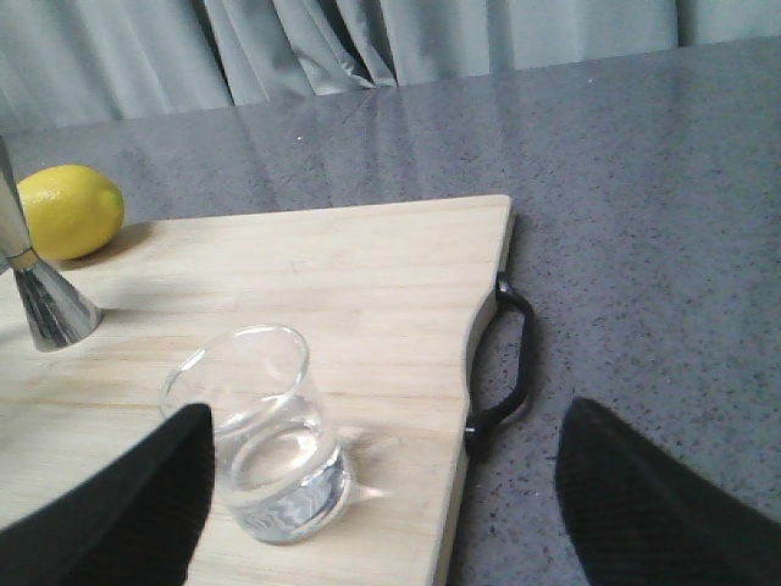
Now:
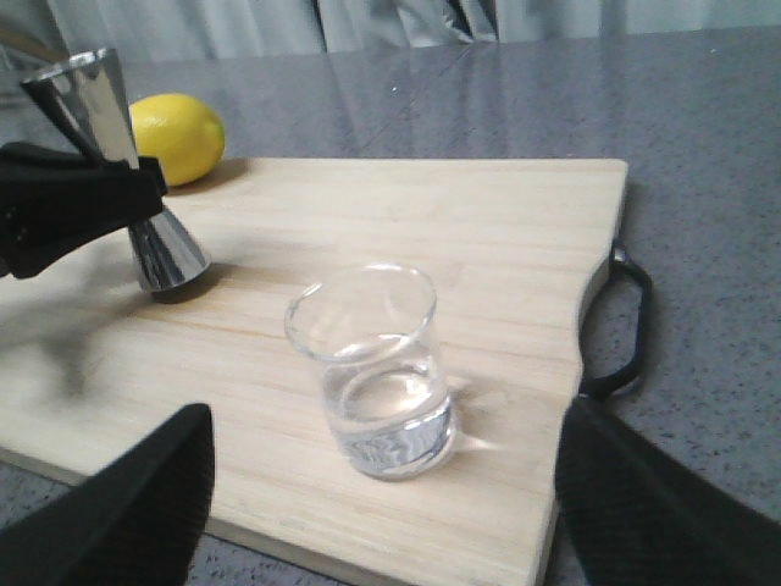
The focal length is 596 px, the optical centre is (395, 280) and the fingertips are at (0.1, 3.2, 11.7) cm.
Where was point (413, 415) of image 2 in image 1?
[302, 473]
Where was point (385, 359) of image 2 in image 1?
[272, 421]
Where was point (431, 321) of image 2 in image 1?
[307, 376]
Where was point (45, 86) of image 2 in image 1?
out of view
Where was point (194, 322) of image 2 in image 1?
[90, 402]
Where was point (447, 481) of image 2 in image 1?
[341, 536]
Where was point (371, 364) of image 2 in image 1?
[259, 427]
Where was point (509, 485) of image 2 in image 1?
[400, 531]
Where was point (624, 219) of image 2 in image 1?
[510, 250]
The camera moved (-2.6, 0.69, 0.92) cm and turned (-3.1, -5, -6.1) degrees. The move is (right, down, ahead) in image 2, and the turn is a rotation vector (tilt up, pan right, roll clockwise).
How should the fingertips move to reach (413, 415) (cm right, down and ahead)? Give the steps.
In image 1: (302, 473)
Lens distortion: small
With the camera's turn undone = (302, 473) rotated by (3.1, 5, 6.1) degrees = (338, 428)
Disparity in x = 338 - 413 = -75 px
Pixels from centre = 338 - 395 = -57 px
Depth = (focal length · move right - pixels from centre · move ahead) / disparity = (596 · (-2.6) - (-57) · 0.92) / (-75) = (-1549.6 - (-52.44)) / (-75) = -1497.16 / (-75) = 20.0 cm
Right of the camera = (x - centre x) · depth / focal length = (413 - 395) · 20.0 / 596 = 0.6 cm
Down from the camera = (y - centre y) · depth / focal length = (415 - 280) · 20.0 / 596 = 4.5 cm
Offset = (right, down, depth) - fingertips = (0.6, 4.5, 20.0) - (0.1, 3.2, 11.7) = (0.5, 1.3, 8.3) cm
Between the fingers? no
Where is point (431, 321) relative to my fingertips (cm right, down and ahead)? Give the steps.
In image 1: (307, 376)
Lens distortion: small
With the camera's turn undone = (307, 376) rotated by (3.1, 5, 6.1) degrees = (352, 335)
Disparity in x = 352 - 431 = -79 px
Pixels from centre = 352 - 395 = -43 px
Depth = (focal length · move right - pixels from centre · move ahead) / disparity = (596 · (-2.6) - (-43) · 0.92) / (-79) = (-1549.6 - (-39.56)) / (-79) = -1510.04 / (-79) = 19.1 cm
Right of the camera = (x - centre x) · depth / focal length = (431 - 395) · 19.1 / 596 = 1.2 cm
Down from the camera = (y - centre y) · depth / focal length = (321 - 280) · 19.1 / 596 = 1.3 cm
Offset = (right, down, depth) - fingertips = (1.2, 1.3, 19.1) - (0.1, 3.2, 11.7) = (1.1, -1.9, 7.4) cm
Between the fingers? no
